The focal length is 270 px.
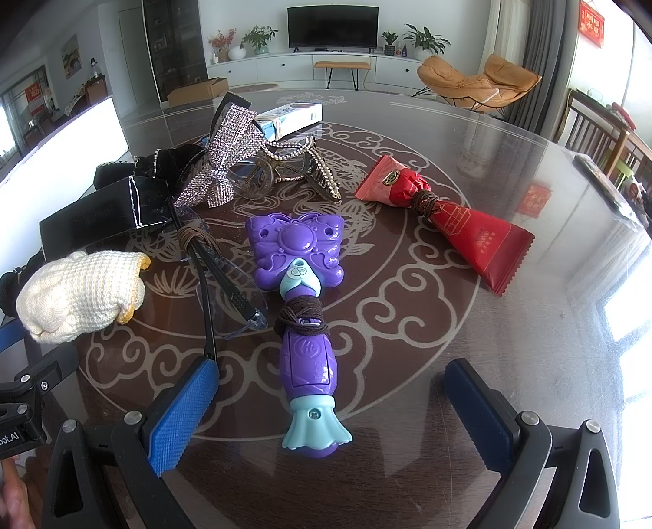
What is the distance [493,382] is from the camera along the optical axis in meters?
0.102

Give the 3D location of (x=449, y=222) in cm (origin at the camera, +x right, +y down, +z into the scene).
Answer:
(7.2, -2.5, 14.4)

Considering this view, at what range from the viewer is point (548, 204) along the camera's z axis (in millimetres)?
203

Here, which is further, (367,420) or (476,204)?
(476,204)

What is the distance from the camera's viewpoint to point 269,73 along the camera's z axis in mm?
2202

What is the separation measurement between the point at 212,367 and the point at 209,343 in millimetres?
13

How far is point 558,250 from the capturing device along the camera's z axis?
0.524 ft

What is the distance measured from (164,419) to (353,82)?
276.5cm

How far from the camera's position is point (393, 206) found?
177 mm

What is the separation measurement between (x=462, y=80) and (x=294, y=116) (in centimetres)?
197.0

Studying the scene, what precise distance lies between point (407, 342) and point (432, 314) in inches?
0.85

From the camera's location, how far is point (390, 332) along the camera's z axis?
122mm

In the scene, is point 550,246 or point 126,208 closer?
point 126,208

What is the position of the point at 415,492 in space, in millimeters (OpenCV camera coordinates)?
(36, 91, 73)

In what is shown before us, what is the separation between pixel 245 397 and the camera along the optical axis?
0.102 meters

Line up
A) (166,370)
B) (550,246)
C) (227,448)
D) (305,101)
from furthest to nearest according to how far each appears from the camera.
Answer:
(305,101), (550,246), (166,370), (227,448)

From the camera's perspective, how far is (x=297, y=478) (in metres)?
0.080

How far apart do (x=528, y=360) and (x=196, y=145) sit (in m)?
0.283

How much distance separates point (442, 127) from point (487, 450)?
36.4cm

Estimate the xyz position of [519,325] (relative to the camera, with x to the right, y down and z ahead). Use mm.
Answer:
(110, 33, 120)

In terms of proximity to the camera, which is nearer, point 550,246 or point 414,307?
point 414,307

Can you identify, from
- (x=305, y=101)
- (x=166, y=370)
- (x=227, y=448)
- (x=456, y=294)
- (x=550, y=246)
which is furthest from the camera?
(x=305, y=101)

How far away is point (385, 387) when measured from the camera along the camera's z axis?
4.13 inches
